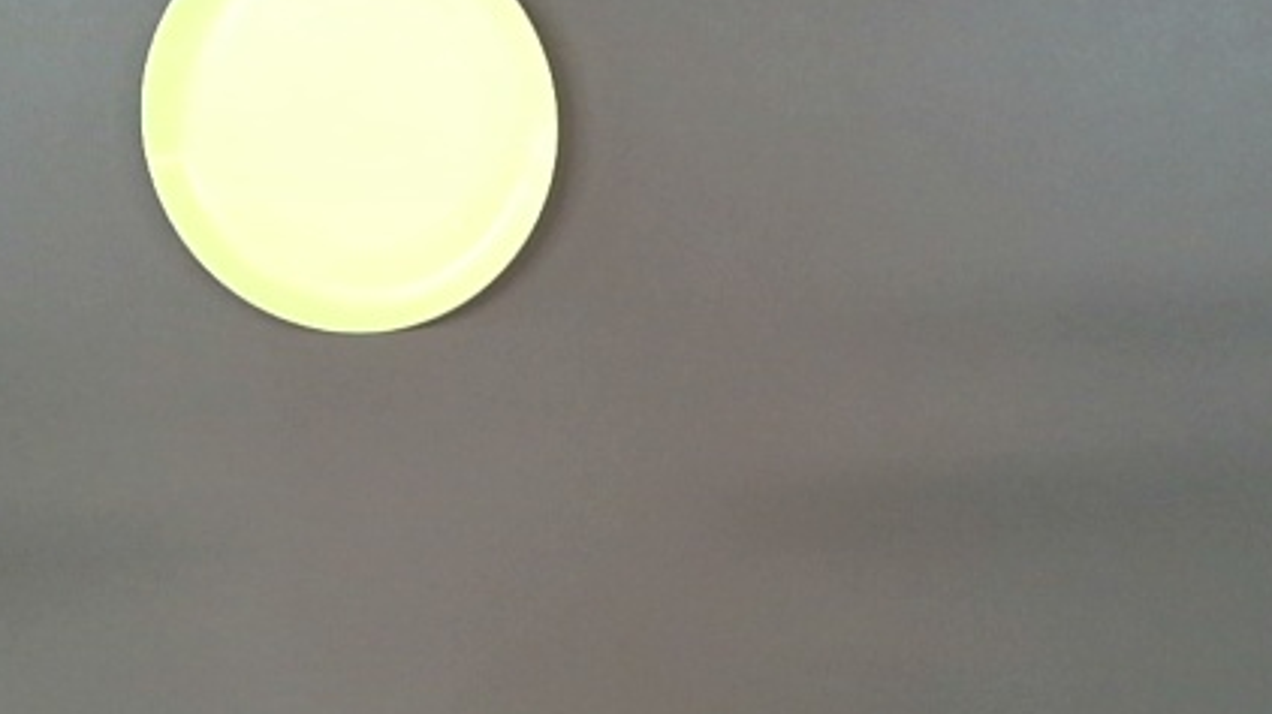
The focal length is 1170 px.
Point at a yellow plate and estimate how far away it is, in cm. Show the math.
Location: (348, 85)
Edge pixels: (143, 119), (556, 119)
Apparent span = 556 − 143 = 413 px
Physical span ≈ 18.5 cm
Distance from the camera = focal length × physical span ÷ apparent span = 1170 × 18.5 ÷ 413 = 52.4 cm
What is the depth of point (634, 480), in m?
0.577
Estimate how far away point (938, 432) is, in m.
0.568
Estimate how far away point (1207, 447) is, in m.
0.568
